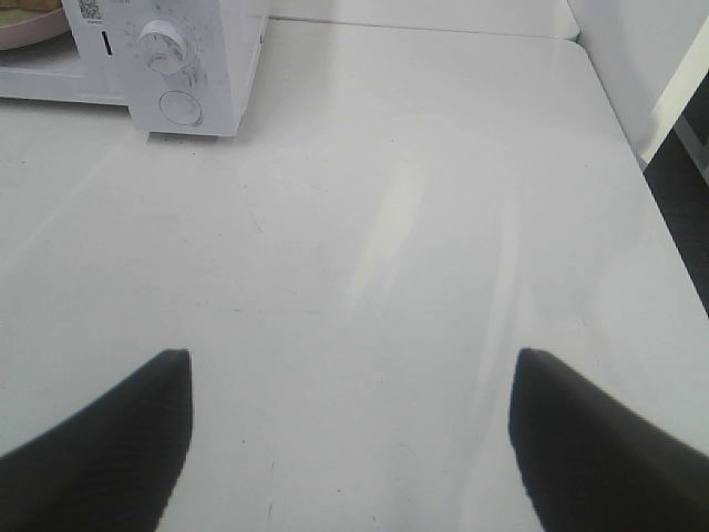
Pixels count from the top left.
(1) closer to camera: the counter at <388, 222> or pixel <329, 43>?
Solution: counter at <388, 222>
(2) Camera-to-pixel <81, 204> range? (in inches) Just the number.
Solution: 18.6
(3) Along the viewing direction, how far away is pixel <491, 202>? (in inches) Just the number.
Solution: 19.7
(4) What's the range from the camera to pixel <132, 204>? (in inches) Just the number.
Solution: 18.7
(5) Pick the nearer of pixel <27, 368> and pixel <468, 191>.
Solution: pixel <27, 368>
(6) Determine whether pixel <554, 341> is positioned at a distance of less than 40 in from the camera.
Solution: Yes.
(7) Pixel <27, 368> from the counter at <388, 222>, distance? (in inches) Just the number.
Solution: 11.3
